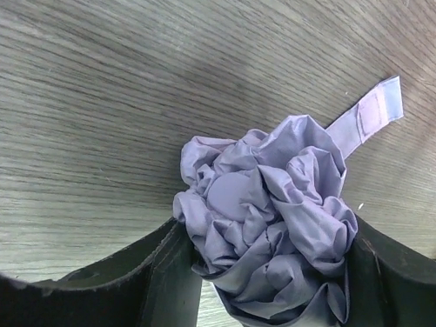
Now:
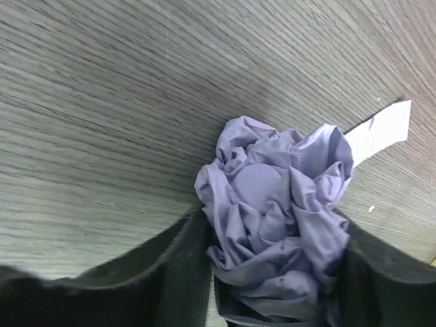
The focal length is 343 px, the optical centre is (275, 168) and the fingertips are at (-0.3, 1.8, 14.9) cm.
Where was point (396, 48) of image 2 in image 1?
[357, 35]
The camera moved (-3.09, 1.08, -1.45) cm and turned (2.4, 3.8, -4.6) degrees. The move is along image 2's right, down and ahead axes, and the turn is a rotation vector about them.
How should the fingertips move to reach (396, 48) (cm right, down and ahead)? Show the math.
In image 1: (357, 35)
Lens distortion: small
Corrected for the turn = (357, 35) rotated by (-2.4, -3.8, 4.6) degrees = (342, 59)
Shift in x = 342 - 396 = -54 px
Pixels from centre = 342 - 275 = 67 px
Depth = (focal length * move right - pixels from centre * move ahead) / shift = (343 * (-3.09) - 67 * (-1.45)) / (-54) = (-1059.87 - (-97.15)) / (-54) = -962.72 / (-54) = 17.8 cm
Right of the camera = (x - centre x) * depth / focal length = (396 - 275) * 17.8 / 343 = 6.3 cm
Down from the camera = (y - centre y) * depth / focal length = (48 - 168) * 17.8 / 343 = -6.2 cm
From the fingertips = (right, down, depth) - fingertips = (6.3, -6.2, 17.8) - (-0.3, 1.8, 14.9) = (6.6, -8.0, 2.9) cm
Between the fingers? no
